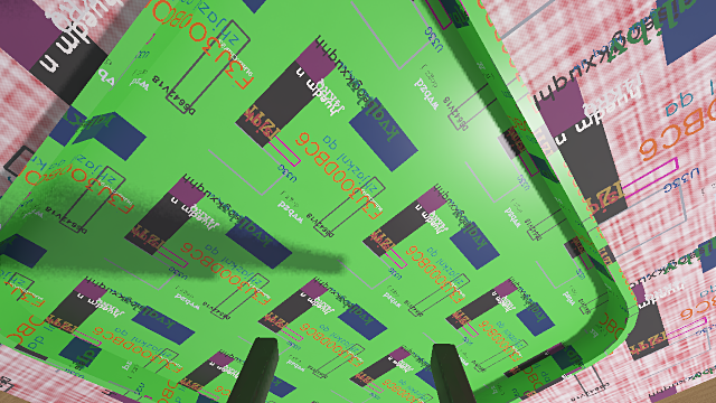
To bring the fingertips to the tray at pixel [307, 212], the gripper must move 2.5 centimetres to the left, 4.6 centimetres up and 4.3 centimetres forward.
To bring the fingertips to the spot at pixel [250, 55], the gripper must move 4.2 centimetres to the left, 11.7 centimetres up and 3.3 centimetres forward.
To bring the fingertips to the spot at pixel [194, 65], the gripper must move 6.4 centimetres to the left, 11.3 centimetres up and 3.1 centimetres forward.
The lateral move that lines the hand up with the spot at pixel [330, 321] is 1.7 centimetres to the left.
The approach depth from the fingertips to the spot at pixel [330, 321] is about 5.3 centimetres.
